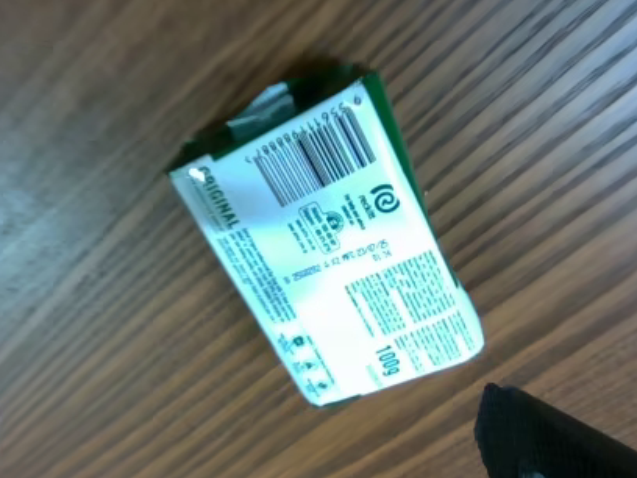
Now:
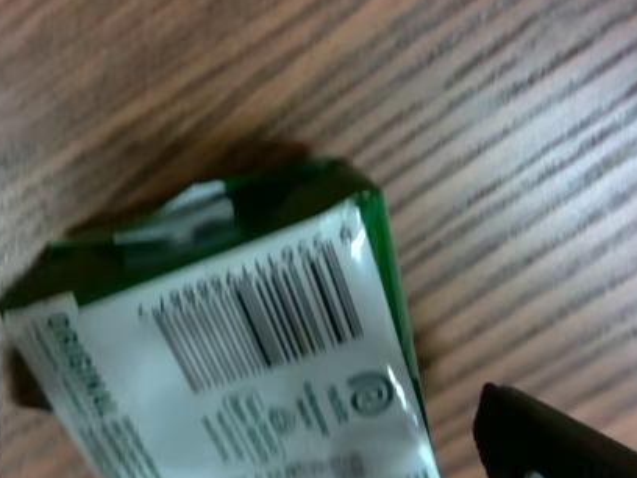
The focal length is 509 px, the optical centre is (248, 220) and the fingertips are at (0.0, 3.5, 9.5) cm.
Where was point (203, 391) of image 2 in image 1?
[287, 205]
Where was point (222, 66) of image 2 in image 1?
[277, 15]
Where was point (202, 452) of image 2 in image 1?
[291, 247]
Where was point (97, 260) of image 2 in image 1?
[217, 138]
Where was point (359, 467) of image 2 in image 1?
[387, 250]
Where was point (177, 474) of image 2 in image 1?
[277, 265]
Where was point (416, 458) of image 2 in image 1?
[422, 241]
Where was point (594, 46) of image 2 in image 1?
out of view
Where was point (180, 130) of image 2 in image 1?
[256, 60]
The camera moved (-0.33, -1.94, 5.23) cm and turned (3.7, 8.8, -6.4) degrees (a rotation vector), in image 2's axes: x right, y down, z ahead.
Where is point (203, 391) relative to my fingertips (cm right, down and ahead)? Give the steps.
In image 1: (287, 205)
Lens distortion: small
Without the rotation = (287, 205) rotated by (-3.7, -8.8, 6.4) degrees = (208, 238)
Shift in y = 238 − 391 = -153 px
Pixels from centre = 238 − 220 = 18 px
Depth = (focal length × move down − pixels from centre × move ahead) / shift = (509 × (-1.94) − 18 × 5.23) / (-153) = (-987.46 − 94.14) / (-153) = -1081.6 / (-153) = 7.1 cm
Right of the camera = (x − centre x) × depth / focal length = (203 − 248) × 7.1 / 509 = -0.6 cm
Down from the camera = (y − centre y) × depth / focal length = (391 − 220) × 7.1 / 509 = 2.4 cm
Offset = (right, down, depth) − fingertips = (-0.6, 2.4, 7.1) − (0.0, 3.5, 9.5) = (-0.6, -1.1, -2.4) cm
Is that point where the fingertips would close? no
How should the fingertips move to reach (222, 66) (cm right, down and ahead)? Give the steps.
In image 1: (277, 15)
Lens distortion: small
Without the rotation = (277, 15) rotated by (-3.7, -8.8, 6.4) degrees = (219, 52)
Shift in y = 52 − 66 = -14 px
Pixels from centre = 52 − 220 = -168 px
Depth = (focal length × move down − pixels from centre × move ahead) / shift = (509 × (-1.94) − (-168) × 5.23) / (-14) = (-987.46 − (-878.64)) / (-14) = -108.82 / (-14) = 7.8 cm
Right of the camera = (x − centre x) × depth / focal length = (222 − 248) × 7.8 / 509 = -0.4 cm
Down from the camera = (y − centre y) × depth / focal length = (66 − 220) × 7.8 / 509 = -2.4 cm
Offset = (right, down, depth) − fingertips = (-0.4, -2.4, 7.8) − (0.0, 3.5, 9.5) = (-0.4, -5.9, -1.7) cm
Is that point where the fingertips would close? no
